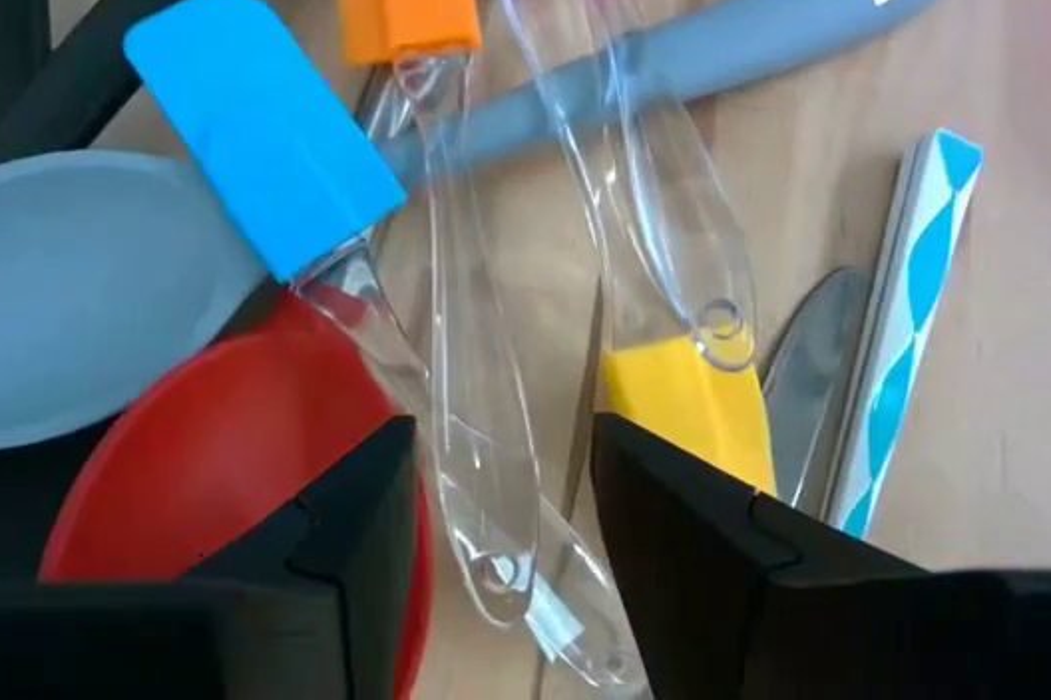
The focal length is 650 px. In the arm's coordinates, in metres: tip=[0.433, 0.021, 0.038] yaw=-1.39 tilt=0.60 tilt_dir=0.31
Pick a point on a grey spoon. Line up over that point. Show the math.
Grey spoon: pixel (10, 283)
Spot straight below the gripper: (514, 459)
Error right in the image ≈ -0.104 m
Error up in the image ≈ 0.033 m
Image right, in the arm's axes = (cos(yaw), sin(yaw)) = (cos(-1.39), sin(-1.39)) = (0.180, -0.984)
Image up, in the arm's axes = (-sin(yaw), cos(yaw)) = (0.984, 0.180)
Move = error right × image right + error up × image up = -0.104 × (0.180, -0.984) + 0.033 × (0.984, 0.180) = (0.014, 0.108) m
Goal = tip + move = (0.433, 0.021) + (0.014, 0.108) = (0.447, 0.129) m
Distance to move = √(0.014² + 0.108²) = 0.109 m
Lined up before the move (within 0.02 m)? 0.109 ≥ 0.02, so no
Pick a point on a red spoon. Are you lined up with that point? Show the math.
Red spoon: pixel (229, 472)
Spot straight below the gripper: (514, 459)
Error right in the image ≈ -0.056 m
Error up in the image ≈ -0.004 m
Image right, in the arm's axes = (cos(yaw), sin(yaw)) = (cos(-1.39), sin(-1.39)) = (0.180, -0.984)
Image up, in the arm's axes = (-sin(yaw), cos(yaw)) = (0.984, 0.180)
Move = error right × image right + error up × image up = -0.056 × (0.180, -0.984) + (-0.004) × (0.984, 0.180) = (-0.014, 0.054) m
Goal = tip + move = (0.433, 0.021) + (-0.014, 0.054) = (0.419, 0.075) m
Distance to move = √((-0.014)² + 0.054²) = 0.056 m
Lined up (within 0.02 m)? 0.056 ≥ 0.02, so no
